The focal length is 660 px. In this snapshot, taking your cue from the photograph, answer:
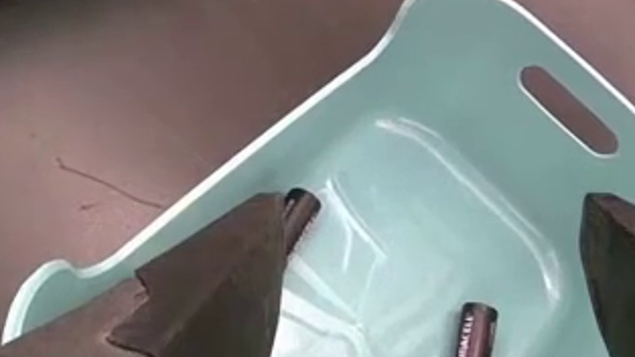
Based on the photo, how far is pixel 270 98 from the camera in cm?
31.6

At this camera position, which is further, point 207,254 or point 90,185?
point 90,185

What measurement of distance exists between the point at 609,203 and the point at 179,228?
150 mm

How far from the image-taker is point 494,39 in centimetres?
26.1

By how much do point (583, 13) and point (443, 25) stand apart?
184 mm

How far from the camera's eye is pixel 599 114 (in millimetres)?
255

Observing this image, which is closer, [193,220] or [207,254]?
[207,254]

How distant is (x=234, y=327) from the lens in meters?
0.085

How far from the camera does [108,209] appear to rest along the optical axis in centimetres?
27.6

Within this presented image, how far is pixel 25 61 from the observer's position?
0.288m

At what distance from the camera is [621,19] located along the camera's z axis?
40.8cm

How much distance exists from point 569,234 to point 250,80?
165 millimetres

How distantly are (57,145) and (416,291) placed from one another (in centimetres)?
16.4

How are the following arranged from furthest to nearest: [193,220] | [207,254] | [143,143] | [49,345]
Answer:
[143,143]
[193,220]
[207,254]
[49,345]

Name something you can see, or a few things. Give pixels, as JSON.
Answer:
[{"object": "light teal bin", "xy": [603, 181]}]

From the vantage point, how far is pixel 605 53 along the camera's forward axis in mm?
392

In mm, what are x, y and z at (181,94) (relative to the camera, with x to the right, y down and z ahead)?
(-61, -39, 303)

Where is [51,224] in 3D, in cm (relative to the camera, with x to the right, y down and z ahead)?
(-10.2, 1.7, 26.8)
